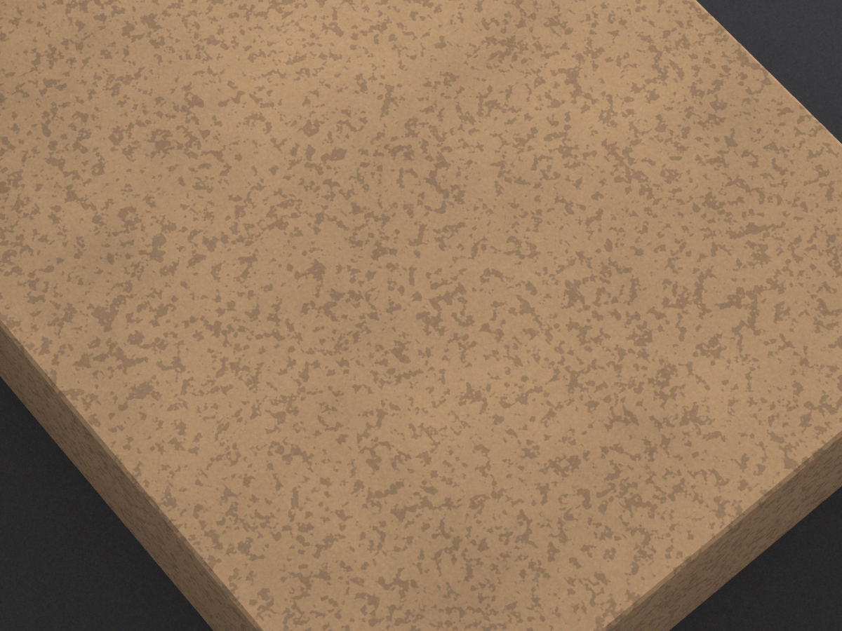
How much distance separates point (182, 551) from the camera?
0.53m

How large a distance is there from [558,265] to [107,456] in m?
0.10

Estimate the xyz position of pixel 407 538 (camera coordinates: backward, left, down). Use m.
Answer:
(-0.519, 0.003, 0.045)

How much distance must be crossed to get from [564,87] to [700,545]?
0.352 feet

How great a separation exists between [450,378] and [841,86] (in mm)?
146

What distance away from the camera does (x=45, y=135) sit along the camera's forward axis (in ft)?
1.82

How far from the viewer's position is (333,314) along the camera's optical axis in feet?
1.77

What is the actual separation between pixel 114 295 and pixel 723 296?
12.8 cm

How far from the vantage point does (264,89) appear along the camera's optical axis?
0.56 m

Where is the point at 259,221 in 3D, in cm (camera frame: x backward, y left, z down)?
(-54.7, 3.4, -2.0)

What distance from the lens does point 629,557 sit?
20.38 inches

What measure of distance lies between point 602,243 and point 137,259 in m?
0.10

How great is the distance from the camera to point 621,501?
0.52 m

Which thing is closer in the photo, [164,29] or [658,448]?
[658,448]

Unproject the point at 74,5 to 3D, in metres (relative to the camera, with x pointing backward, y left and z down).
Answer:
(-0.567, 0.076, -0.068)

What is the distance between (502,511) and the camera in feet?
1.71

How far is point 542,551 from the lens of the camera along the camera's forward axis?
0.52m

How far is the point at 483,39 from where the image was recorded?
1.853 ft

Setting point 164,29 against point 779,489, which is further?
point 164,29
